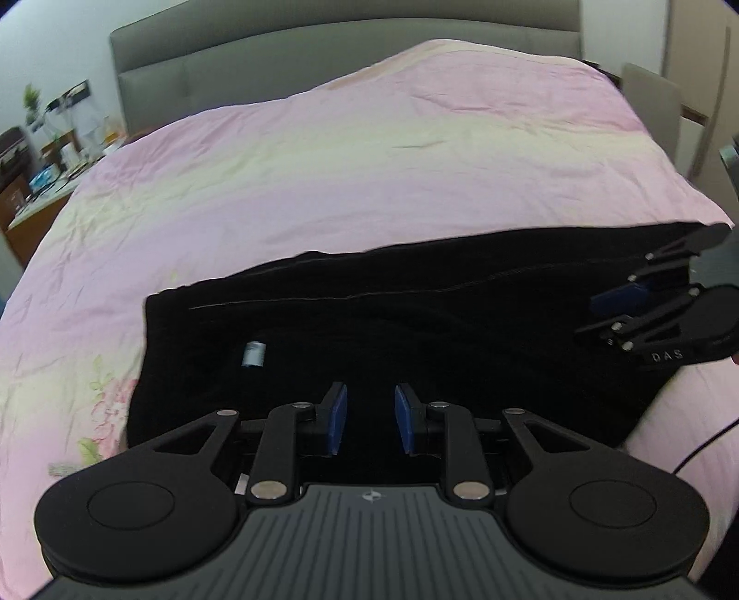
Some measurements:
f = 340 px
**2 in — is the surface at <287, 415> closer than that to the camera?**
no

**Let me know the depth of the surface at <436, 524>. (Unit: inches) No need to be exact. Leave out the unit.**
2

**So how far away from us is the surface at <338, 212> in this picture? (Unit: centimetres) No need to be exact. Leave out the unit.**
46

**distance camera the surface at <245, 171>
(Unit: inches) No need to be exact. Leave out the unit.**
22

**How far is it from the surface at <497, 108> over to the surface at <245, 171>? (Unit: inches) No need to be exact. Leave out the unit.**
25

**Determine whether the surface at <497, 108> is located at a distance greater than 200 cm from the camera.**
no

